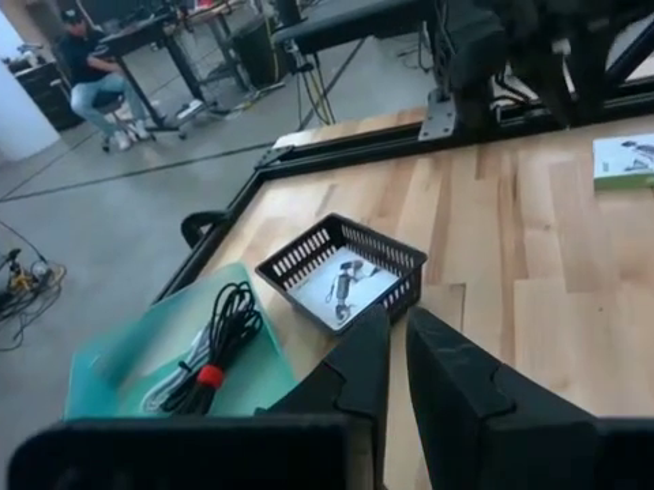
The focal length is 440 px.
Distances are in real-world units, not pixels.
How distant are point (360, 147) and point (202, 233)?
0.372 m

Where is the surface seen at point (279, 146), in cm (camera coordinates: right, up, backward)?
(-11.8, 25.2, -114.3)

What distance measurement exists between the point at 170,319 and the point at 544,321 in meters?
0.433

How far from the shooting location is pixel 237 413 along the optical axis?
471 mm

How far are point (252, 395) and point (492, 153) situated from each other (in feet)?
1.876

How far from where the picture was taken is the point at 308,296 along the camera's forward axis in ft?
1.927

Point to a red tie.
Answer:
(211, 379)

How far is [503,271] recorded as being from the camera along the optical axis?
52.5cm

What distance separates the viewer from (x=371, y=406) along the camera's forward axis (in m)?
0.060

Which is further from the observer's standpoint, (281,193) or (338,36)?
(338,36)

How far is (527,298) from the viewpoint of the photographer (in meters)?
0.476

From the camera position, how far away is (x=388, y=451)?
0.392 meters

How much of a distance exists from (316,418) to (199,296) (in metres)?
0.544

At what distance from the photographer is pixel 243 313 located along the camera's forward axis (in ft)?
1.807

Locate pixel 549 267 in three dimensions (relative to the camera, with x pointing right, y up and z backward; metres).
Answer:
(0.263, -0.027, -0.503)

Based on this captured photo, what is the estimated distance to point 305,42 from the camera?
4.808 feet

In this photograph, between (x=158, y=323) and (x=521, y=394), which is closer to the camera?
(x=521, y=394)

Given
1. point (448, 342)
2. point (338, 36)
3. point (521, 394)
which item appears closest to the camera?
point (521, 394)
